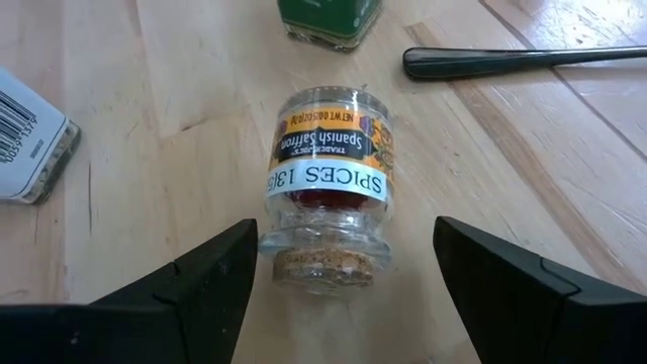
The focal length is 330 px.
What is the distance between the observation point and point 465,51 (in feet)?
0.496

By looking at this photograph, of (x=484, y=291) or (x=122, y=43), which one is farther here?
(x=122, y=43)

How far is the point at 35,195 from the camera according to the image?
0.140m

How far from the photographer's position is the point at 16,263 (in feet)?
0.440

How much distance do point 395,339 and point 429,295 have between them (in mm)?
18

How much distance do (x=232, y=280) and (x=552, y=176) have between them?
0.122 m

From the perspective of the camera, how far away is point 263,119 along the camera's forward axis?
0.154 m

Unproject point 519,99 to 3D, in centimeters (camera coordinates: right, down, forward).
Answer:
(8.6, -3.5, 14.2)

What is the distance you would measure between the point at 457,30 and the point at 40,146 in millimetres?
198

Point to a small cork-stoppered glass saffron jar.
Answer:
(326, 182)

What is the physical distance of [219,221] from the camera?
0.133m

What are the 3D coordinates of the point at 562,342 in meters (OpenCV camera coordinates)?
(0.046, 0.031, 0.063)

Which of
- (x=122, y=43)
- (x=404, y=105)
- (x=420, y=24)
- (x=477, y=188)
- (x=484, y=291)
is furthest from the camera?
(x=122, y=43)

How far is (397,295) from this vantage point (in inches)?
4.44

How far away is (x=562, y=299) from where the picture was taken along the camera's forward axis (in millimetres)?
62

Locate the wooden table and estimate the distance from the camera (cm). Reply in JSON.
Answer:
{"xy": [152, 120], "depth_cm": 16.1}

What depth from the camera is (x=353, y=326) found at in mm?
110

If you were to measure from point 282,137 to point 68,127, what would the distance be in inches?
4.50

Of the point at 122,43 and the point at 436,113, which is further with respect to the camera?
the point at 122,43
